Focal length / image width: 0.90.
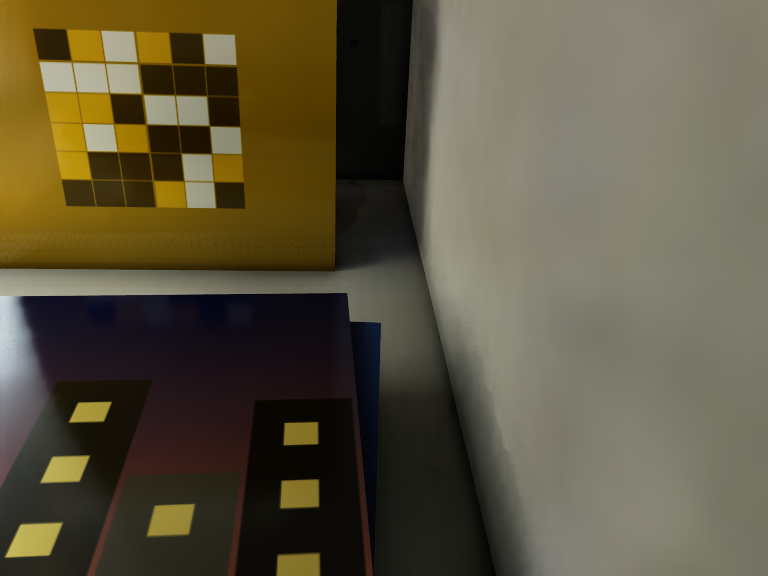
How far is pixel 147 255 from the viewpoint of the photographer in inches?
15.96

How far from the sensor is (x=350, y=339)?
26.3 centimetres

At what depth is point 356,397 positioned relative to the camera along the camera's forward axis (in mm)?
232

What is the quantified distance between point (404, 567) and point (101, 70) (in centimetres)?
28.2

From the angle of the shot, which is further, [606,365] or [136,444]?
[136,444]

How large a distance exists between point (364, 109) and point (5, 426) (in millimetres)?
383

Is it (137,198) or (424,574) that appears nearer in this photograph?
(424,574)

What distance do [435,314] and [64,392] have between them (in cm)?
19.9

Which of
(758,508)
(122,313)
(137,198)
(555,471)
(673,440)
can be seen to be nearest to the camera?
(758,508)

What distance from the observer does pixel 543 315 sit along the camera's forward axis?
0.180 metres

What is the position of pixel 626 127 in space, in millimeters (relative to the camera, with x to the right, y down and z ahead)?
(45, -30, 129)

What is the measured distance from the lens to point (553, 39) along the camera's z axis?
173mm

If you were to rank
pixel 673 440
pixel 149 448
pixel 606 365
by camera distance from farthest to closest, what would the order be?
pixel 149 448, pixel 606 365, pixel 673 440

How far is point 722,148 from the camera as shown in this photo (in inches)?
3.82

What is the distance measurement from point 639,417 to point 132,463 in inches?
5.65

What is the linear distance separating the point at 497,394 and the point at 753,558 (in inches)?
5.58

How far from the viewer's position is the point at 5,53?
34.9 centimetres

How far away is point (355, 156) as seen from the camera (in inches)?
21.78

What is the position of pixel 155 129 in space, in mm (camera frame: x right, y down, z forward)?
(-122, -84, 371)

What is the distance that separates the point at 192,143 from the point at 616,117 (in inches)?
11.30

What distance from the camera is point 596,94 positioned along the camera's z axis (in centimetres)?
14.4

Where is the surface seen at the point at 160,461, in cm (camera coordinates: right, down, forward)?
(-6.5, 5.0, 20.2)

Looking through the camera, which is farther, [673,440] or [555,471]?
[555,471]
